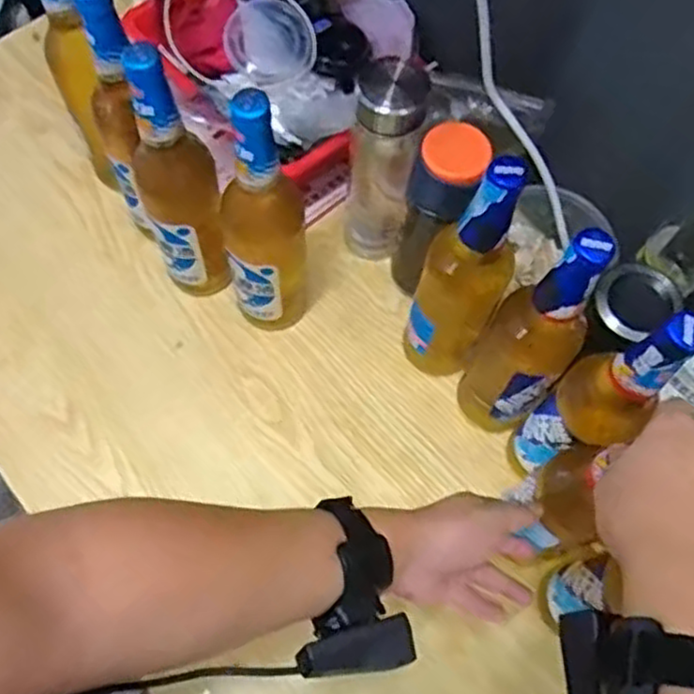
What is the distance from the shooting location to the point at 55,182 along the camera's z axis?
834 mm

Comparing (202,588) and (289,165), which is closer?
(202,588)

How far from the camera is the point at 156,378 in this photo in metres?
0.722

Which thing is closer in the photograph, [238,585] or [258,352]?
[238,585]

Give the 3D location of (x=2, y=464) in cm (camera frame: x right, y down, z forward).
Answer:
(-33.1, 11.3, 67.6)

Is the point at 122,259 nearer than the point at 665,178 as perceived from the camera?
No

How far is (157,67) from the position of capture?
52.4 centimetres

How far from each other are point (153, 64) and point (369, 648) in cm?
42.0

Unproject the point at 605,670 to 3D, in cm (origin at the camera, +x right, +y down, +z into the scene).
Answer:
(11.6, 14.5, 32.3)

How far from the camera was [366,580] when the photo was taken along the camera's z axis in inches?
17.33

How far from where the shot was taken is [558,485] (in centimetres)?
53.1

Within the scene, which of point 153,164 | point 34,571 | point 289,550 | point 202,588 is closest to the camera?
point 34,571

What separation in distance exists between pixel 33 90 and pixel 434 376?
1.978 ft

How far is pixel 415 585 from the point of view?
0.459 meters

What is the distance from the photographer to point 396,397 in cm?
73.4

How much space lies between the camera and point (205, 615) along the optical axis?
0.362 meters

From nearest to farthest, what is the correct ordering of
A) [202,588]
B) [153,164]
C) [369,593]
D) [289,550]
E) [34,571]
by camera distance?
[34,571] → [202,588] → [289,550] → [369,593] → [153,164]

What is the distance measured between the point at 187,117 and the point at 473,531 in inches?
18.39

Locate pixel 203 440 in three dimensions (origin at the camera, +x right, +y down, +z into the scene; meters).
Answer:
(-0.141, 0.092, 0.706)

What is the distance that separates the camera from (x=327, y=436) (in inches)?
28.17

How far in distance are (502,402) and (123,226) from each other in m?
0.450

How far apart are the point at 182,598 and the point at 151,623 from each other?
0.020 meters

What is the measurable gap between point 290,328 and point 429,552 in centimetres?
35.2
